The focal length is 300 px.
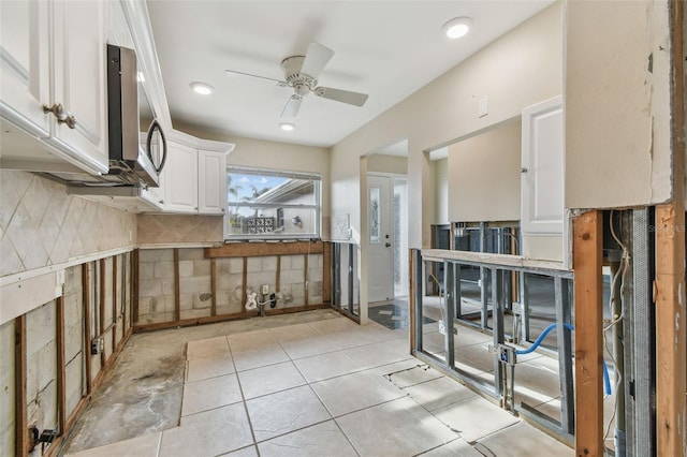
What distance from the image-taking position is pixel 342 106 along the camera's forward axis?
126 inches

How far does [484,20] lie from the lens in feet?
6.32

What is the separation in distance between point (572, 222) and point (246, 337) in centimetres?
340

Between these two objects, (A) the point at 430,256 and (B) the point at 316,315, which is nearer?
(A) the point at 430,256

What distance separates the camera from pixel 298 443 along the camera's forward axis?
1730mm

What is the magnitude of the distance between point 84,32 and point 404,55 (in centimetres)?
201

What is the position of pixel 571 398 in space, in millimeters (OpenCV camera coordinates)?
(1333, 994, 1730)

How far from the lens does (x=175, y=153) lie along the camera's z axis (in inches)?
130

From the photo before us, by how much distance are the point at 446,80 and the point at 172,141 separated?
2862mm

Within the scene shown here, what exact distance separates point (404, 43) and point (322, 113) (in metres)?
1.40

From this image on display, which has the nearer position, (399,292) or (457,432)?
(457,432)

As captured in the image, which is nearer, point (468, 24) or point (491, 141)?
point (468, 24)

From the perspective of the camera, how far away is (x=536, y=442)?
5.69 feet

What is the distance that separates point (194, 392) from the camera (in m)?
2.30

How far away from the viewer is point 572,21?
35.5 inches

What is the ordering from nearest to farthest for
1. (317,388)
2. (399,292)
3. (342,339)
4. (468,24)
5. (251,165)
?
(468,24) → (317,388) → (342,339) → (251,165) → (399,292)

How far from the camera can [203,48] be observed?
219 cm

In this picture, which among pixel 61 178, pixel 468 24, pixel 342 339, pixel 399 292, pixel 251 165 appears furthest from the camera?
pixel 399 292

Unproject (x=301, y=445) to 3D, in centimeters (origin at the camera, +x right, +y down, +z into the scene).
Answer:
(-25, 126, 171)

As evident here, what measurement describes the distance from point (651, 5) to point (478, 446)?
80.4 inches

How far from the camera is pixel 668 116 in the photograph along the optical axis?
2.34 ft

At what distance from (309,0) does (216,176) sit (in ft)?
8.15

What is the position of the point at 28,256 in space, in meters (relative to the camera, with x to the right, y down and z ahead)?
(-1.47, 0.13, 1.38)
